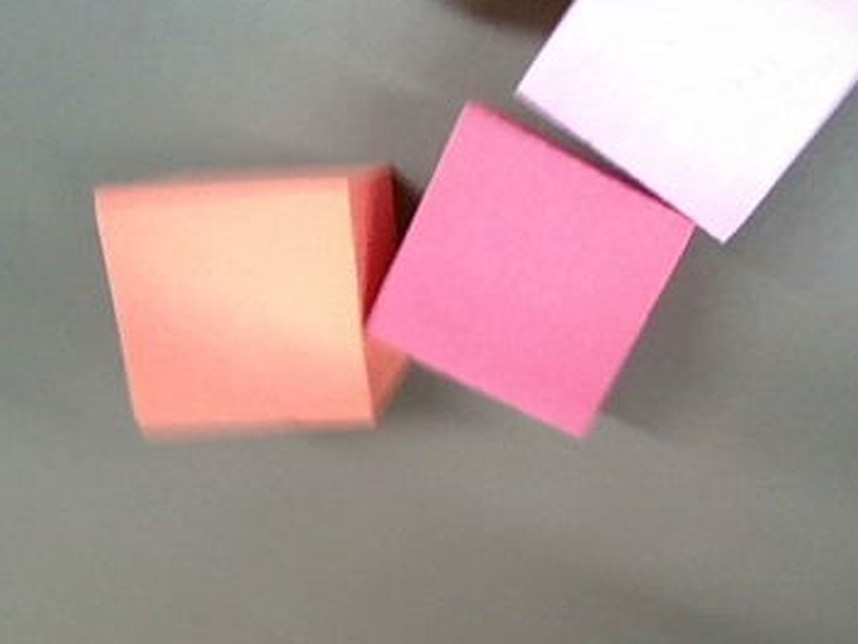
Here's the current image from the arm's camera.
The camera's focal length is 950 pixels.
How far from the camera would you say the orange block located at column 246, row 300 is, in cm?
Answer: 22.9 cm
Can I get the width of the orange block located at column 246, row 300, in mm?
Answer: 65 mm
